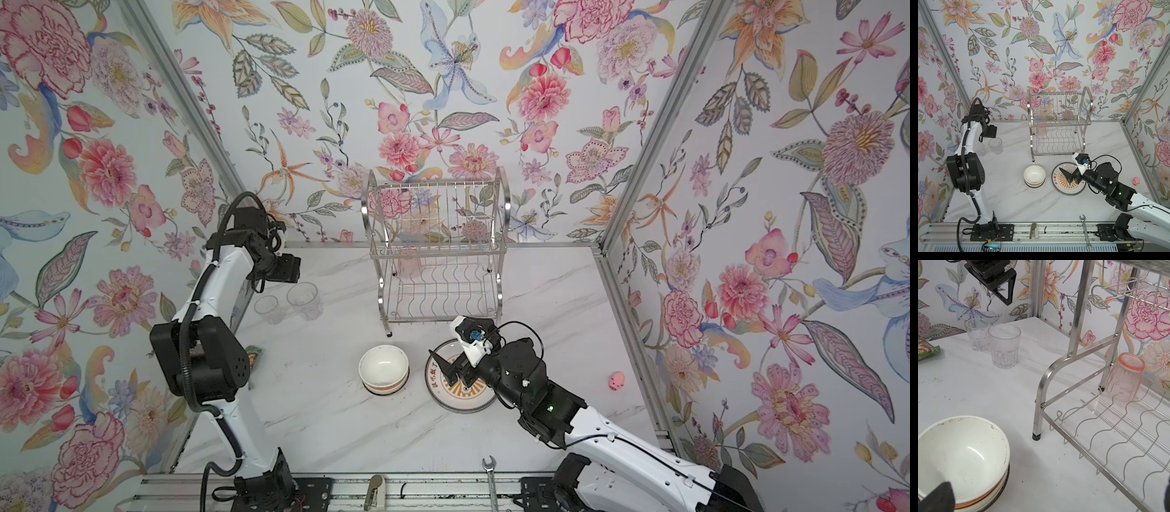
Range to the pink tumbler located at [1124, 376]? Don't use digits. Answer: forty-three centimetres
Guess how far pixel [1166, 261] is from the lens. Don't use digits. Answer: sixteen centimetres
what depth is pixel [979, 443] at
Don't use digits. Answer: thirty-three centimetres
Which one is deeper in the image, pixel [1150, 507] or pixel [928, 367]? Answer: pixel [928, 367]
